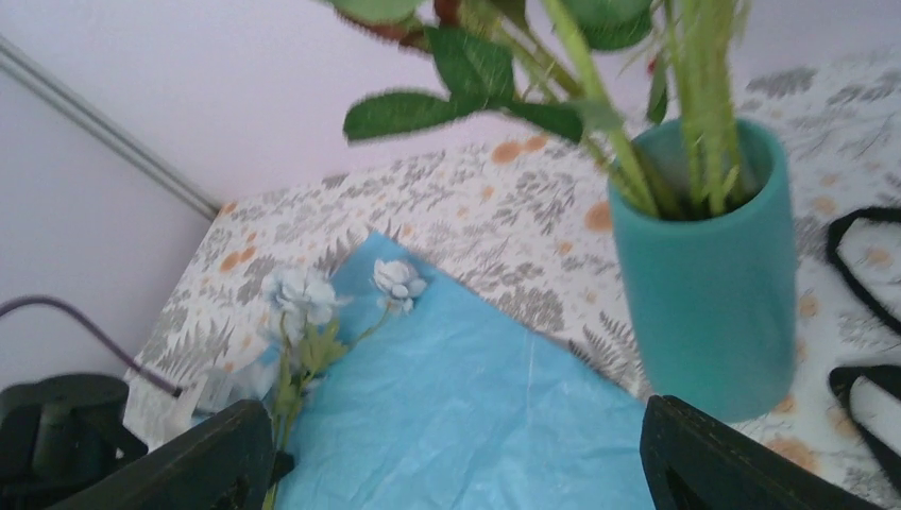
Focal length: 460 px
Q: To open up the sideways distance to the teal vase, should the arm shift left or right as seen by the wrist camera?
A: left
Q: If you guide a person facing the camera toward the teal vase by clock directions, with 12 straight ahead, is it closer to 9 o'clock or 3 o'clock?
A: 9 o'clock
